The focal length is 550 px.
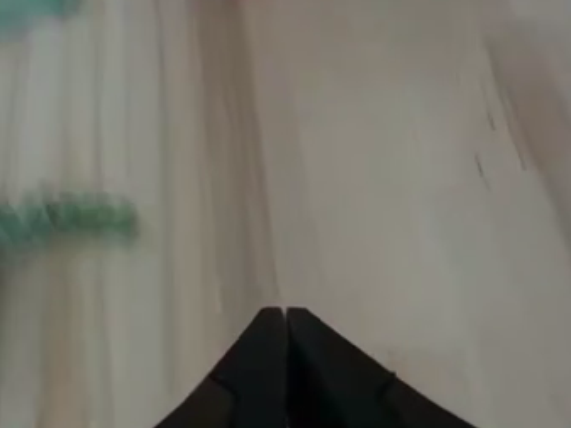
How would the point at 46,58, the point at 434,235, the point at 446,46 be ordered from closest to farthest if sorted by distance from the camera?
the point at 434,235, the point at 446,46, the point at 46,58

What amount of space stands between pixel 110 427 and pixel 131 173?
0.398 feet

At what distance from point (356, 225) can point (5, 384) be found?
0.566 feet

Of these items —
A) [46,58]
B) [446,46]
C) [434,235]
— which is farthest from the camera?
[46,58]

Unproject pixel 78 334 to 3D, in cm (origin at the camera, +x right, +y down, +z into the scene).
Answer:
(-9.4, 5.4, 23.9)

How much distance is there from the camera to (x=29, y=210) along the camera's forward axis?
27.6cm

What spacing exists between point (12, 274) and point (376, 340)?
17.8 centimetres

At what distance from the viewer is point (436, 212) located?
22.8 centimetres

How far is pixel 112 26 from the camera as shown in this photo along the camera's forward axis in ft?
1.054

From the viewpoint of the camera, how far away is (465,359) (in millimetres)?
202

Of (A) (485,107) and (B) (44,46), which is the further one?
(B) (44,46)

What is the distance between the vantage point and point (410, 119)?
0.820 ft

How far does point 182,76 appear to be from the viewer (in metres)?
0.291

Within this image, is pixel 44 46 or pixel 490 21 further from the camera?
pixel 44 46

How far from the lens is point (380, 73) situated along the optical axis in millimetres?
264

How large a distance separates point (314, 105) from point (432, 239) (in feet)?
0.283

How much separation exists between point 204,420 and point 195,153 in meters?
0.217

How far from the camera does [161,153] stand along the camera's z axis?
0.893ft

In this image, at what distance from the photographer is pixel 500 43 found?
0.844 ft

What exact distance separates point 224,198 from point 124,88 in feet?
0.316

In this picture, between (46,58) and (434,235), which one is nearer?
(434,235)

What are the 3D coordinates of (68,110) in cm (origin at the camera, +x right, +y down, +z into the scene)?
(-12.1, -5.8, 30.0)

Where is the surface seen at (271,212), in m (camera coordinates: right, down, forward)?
(-0.007, -0.001, 0.244)
